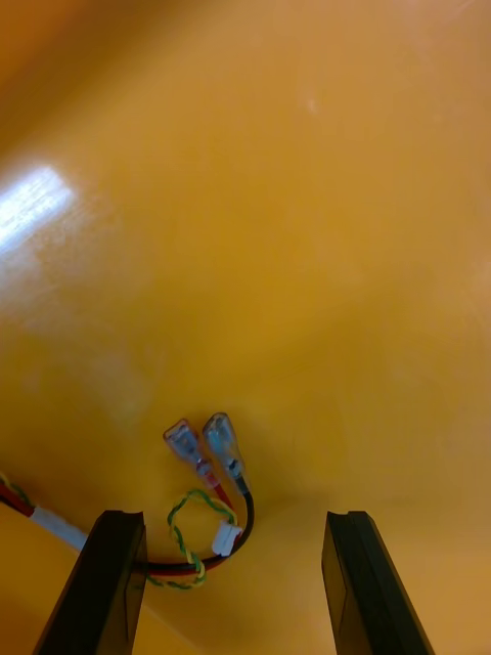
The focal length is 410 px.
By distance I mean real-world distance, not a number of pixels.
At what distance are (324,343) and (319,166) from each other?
0.039 m

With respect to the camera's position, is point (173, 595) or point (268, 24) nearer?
point (268, 24)

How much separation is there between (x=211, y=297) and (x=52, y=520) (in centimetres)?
9.0

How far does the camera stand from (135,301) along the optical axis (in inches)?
3.58

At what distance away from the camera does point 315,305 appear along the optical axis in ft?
0.294

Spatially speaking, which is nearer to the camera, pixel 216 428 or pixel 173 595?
pixel 216 428

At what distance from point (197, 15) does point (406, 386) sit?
0.088 metres

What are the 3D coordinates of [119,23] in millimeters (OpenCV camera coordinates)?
(-20, -52, 68)

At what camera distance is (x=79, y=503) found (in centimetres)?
12.1

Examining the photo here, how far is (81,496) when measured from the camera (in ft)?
0.394

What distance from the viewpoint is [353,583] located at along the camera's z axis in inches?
3.12

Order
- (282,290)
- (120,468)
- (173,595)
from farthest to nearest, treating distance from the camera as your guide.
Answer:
(173,595)
(120,468)
(282,290)

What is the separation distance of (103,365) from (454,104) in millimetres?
91

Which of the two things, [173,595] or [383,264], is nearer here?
[383,264]

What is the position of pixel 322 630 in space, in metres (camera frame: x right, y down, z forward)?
(0.032, 0.111, 0.146)

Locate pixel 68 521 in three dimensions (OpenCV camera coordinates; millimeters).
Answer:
(-53, 61, 125)

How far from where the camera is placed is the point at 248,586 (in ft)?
0.447

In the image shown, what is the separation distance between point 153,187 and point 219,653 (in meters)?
0.174

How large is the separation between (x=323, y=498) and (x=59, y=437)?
0.076 m

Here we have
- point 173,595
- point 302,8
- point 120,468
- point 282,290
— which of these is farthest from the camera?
point 173,595

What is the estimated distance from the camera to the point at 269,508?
0.389 ft

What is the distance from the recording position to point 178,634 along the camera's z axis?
0.500 feet

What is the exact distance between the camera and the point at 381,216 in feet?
0.265
